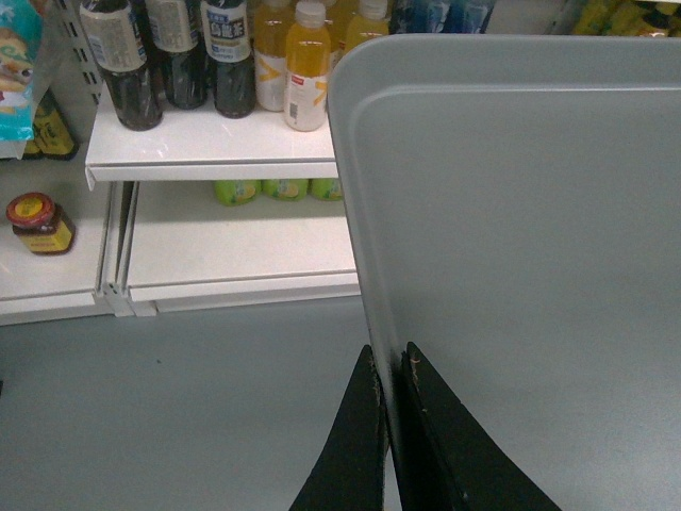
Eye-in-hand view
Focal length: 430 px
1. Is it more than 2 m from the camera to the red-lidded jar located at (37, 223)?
No
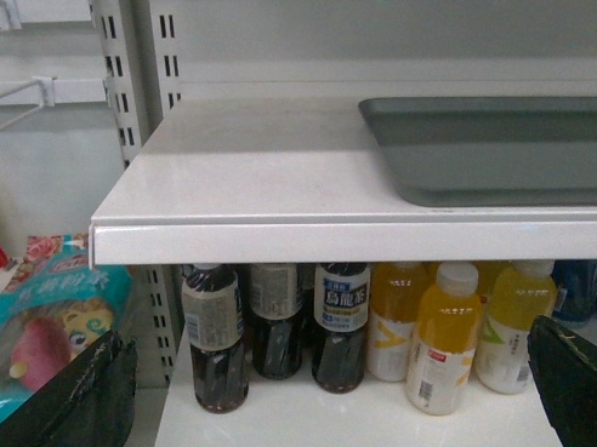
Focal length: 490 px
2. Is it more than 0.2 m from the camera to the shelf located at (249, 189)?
Yes
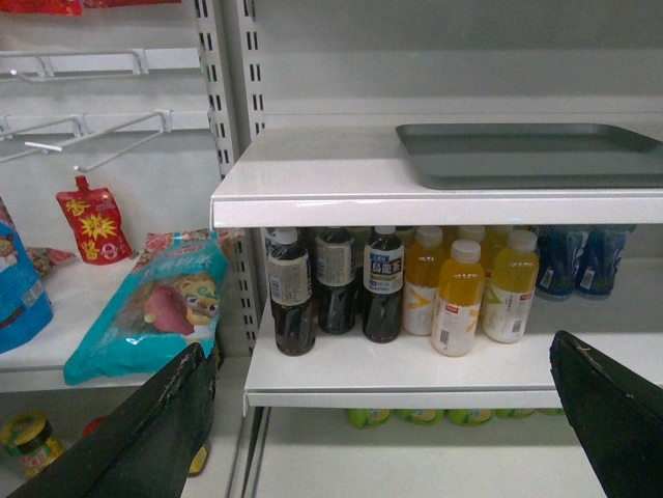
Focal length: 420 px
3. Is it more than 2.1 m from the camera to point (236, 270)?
No
